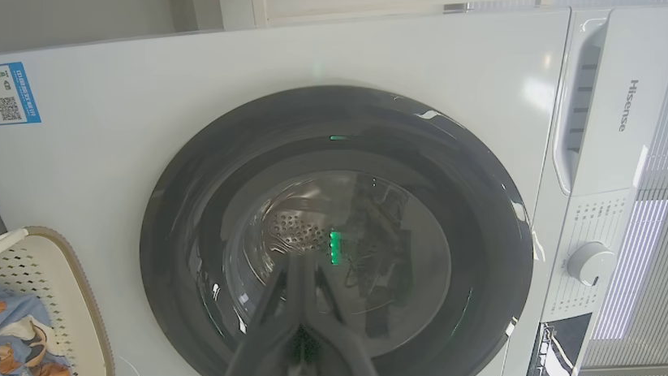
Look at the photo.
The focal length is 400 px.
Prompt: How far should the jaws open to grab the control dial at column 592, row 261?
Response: Approximately 4.9 cm.

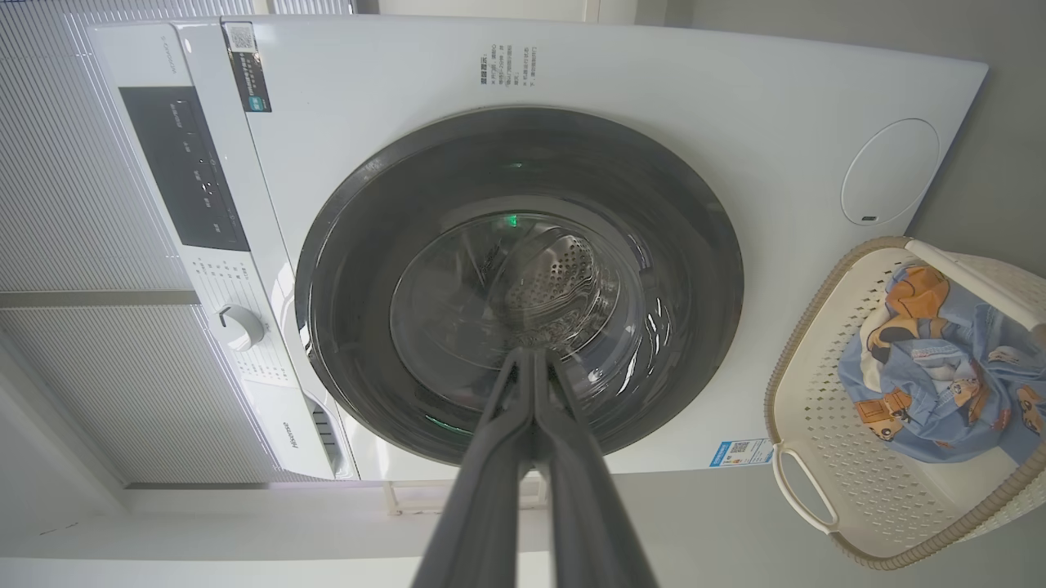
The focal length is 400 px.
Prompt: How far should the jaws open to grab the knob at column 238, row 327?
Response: Approximately 5.0 cm.

